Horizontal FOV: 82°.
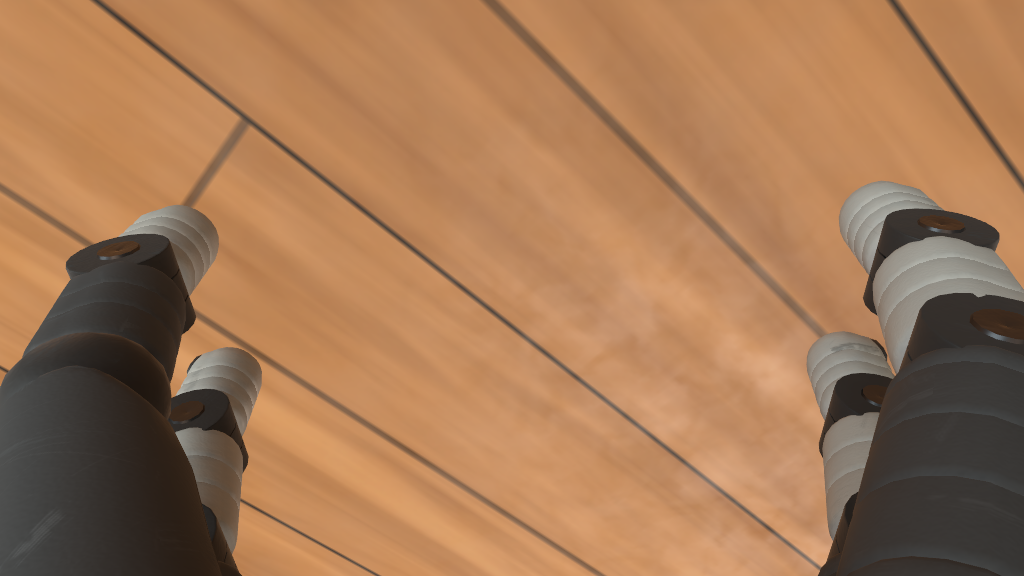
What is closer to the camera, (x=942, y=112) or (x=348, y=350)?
(x=942, y=112)

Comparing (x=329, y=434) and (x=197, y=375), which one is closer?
(x=197, y=375)

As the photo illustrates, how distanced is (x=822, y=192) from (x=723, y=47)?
0.280 feet

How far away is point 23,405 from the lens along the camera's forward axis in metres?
0.066

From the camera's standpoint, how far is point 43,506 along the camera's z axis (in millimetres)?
52

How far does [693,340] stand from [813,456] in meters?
0.119

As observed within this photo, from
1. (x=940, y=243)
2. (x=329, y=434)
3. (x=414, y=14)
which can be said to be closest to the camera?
(x=940, y=243)

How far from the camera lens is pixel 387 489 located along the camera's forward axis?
380 millimetres

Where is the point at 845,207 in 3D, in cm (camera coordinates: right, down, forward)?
(6.9, -1.7, 12.2)

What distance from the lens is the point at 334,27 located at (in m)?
0.248

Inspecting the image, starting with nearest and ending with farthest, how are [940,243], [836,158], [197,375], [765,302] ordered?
[940,243], [197,375], [836,158], [765,302]

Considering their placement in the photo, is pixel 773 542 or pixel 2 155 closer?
pixel 2 155

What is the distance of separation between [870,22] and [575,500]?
301mm

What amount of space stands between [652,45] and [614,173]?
0.186 feet

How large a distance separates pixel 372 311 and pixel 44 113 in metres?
0.171

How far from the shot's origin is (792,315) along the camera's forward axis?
1.023 feet

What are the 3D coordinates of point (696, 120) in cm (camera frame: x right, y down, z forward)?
(8.2, -7.4, 26.4)

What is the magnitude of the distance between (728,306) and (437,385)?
16.5 centimetres

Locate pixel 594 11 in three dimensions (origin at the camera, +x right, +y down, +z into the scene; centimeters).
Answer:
(3.4, -11.3, 24.3)

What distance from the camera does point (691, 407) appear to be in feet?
1.126

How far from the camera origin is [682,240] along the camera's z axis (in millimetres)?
292

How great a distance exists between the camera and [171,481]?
0.060 meters

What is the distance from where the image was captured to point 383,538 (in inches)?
15.87
